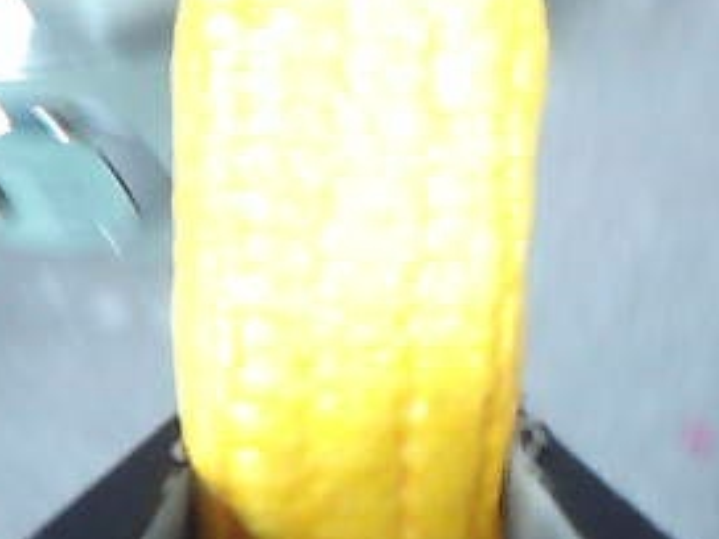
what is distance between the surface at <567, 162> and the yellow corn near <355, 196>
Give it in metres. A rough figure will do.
About 0.33 metres
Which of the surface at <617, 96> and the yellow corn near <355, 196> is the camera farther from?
The surface at <617, 96>
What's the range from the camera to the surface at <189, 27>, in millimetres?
About 118 millimetres
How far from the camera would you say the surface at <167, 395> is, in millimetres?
About 413 millimetres
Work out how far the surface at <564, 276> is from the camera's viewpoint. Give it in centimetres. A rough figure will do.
About 42 centimetres
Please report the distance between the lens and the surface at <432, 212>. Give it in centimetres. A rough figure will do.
About 12 centimetres
